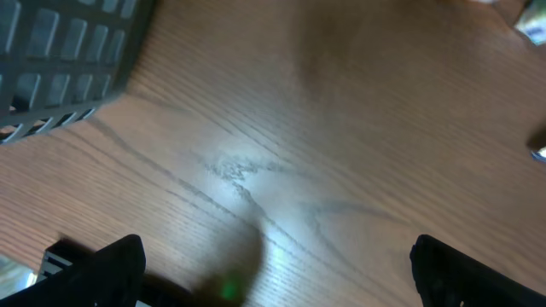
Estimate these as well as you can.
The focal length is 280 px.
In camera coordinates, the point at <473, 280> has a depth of 0.066 m.
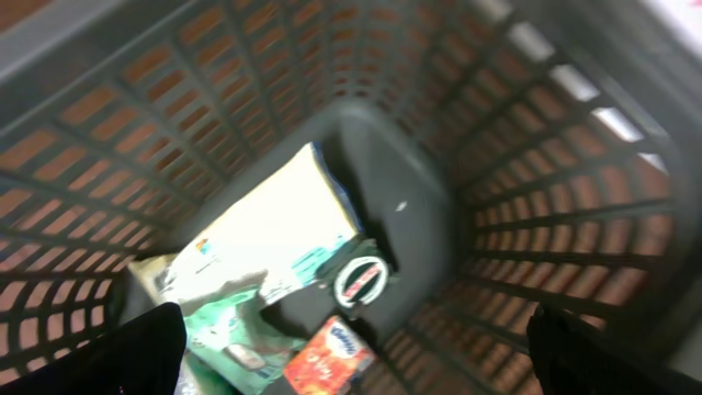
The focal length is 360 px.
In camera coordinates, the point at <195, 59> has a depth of 0.202 m.
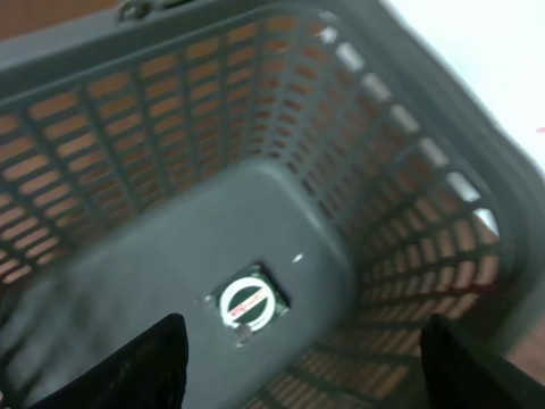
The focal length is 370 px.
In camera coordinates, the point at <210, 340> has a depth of 0.396 m.
